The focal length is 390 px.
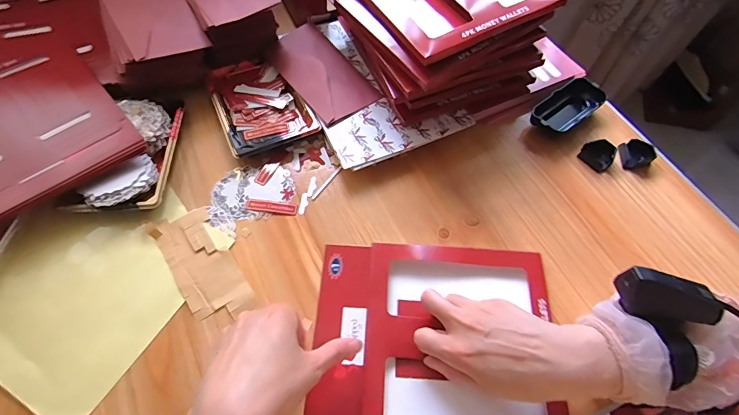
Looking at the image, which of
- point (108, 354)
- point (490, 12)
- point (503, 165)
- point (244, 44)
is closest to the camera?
point (108, 354)

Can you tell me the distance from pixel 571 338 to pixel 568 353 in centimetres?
1.5

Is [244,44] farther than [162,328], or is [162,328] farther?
[244,44]

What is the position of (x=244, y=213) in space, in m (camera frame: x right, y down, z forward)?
(-0.146, 0.007, 0.457)

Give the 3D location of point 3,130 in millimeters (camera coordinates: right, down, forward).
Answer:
(-419, -88, 450)

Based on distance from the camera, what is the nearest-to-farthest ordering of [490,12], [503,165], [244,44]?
1. [490,12]
2. [503,165]
3. [244,44]

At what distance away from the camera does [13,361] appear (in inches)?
14.59

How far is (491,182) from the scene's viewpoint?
490 mm

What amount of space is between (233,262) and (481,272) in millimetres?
267

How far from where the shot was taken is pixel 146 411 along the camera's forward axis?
35.7 cm

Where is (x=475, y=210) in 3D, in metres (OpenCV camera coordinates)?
(0.125, 0.003, 0.466)

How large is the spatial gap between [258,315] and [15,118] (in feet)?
1.330

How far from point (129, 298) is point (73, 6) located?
0.465m

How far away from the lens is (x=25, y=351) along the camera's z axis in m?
0.376

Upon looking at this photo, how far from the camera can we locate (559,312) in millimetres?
406

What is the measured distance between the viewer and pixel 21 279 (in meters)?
0.416

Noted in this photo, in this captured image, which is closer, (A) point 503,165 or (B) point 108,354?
(B) point 108,354

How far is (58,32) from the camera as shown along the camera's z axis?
21.71 inches

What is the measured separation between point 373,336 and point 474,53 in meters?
0.328

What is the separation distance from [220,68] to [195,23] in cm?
6.0

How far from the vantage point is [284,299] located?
40.8cm

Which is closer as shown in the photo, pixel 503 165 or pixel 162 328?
pixel 162 328

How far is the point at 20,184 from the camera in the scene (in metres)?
0.418
